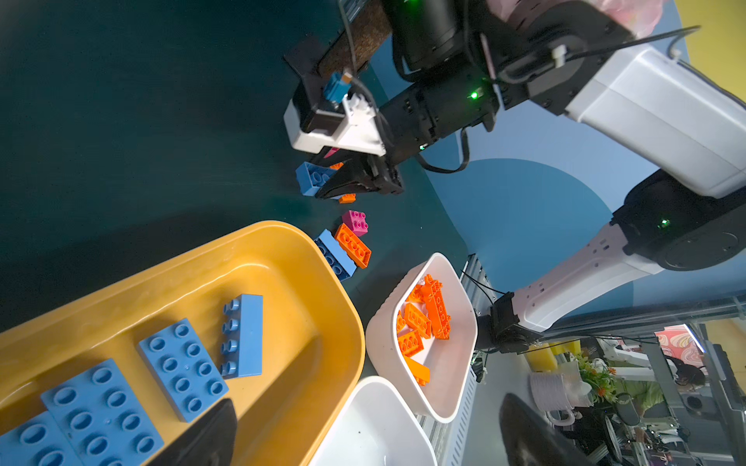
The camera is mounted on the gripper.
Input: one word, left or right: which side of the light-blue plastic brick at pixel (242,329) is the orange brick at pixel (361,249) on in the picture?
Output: Right.
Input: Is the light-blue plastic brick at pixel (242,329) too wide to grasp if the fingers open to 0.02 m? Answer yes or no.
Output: Yes.
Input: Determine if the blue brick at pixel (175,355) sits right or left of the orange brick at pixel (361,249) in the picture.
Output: Left.
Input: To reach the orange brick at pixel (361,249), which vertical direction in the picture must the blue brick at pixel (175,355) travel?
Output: Up.
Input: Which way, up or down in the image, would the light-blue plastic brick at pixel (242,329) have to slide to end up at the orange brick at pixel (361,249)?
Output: Up.
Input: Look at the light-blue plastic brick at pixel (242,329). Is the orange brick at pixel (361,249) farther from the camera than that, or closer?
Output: Farther.
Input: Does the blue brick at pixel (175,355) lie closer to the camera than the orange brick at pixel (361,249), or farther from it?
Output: Closer.
